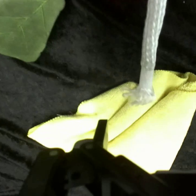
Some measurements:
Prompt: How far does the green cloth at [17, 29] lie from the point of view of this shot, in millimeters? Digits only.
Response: 185

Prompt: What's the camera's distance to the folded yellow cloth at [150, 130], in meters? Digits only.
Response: 0.240

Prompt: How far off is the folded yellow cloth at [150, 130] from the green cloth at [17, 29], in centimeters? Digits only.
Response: 17.6

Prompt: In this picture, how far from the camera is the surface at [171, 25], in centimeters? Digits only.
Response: 21.1

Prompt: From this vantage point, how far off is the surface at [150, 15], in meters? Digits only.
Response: 0.157

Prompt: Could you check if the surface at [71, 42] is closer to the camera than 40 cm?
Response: yes

